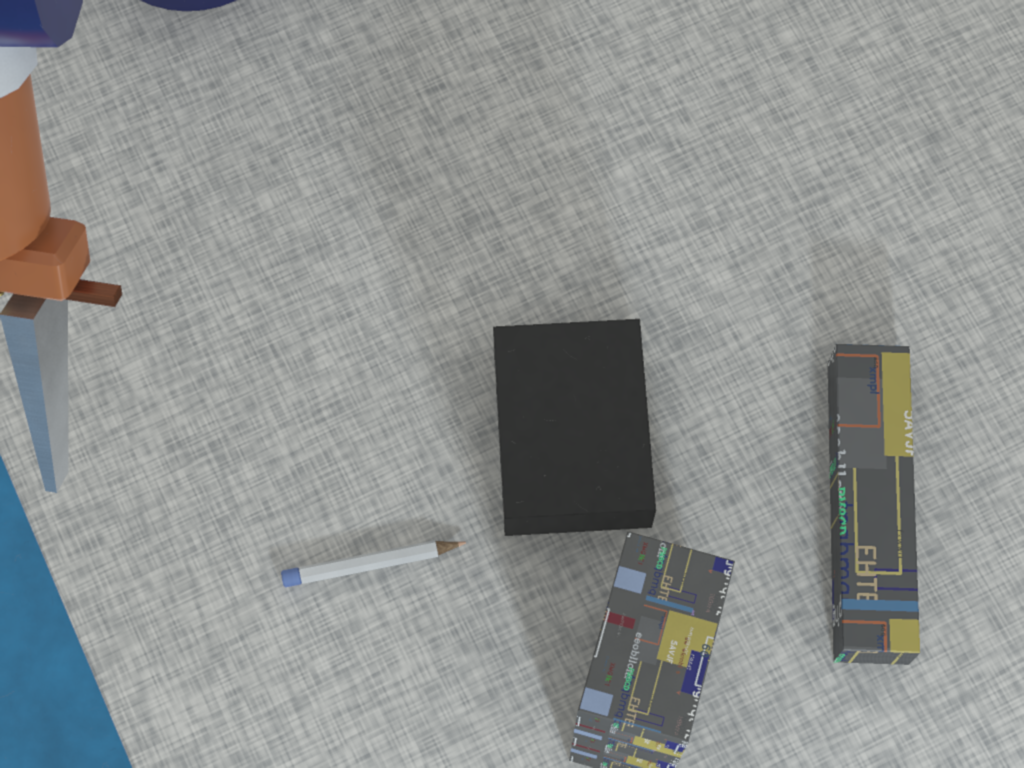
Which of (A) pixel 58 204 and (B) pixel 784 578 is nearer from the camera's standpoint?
(B) pixel 784 578

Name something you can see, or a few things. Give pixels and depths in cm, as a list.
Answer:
- pencil (366, 562): 123.5 cm

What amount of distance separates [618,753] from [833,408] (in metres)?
0.273

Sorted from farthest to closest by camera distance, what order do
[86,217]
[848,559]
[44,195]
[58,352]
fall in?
[86,217] > [848,559] > [58,352] > [44,195]

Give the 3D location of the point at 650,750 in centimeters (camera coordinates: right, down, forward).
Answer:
(7.6, 20.1, 108.9)

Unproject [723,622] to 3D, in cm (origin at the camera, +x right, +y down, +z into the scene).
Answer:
(13.1, 14.8, 123.2)

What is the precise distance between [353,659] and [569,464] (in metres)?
0.179

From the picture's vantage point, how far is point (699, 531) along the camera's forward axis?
1.252 meters

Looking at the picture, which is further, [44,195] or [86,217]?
[86,217]

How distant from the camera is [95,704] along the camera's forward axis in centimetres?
201.3

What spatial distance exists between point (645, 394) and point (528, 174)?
7.47 inches

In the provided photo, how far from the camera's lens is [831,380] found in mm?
1268

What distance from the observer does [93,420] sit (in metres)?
1.276

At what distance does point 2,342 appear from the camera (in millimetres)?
1294

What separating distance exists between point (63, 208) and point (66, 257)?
52.3 centimetres

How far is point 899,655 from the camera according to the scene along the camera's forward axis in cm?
119.7

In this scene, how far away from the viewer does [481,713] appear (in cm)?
121.4

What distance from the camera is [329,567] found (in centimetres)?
123.4
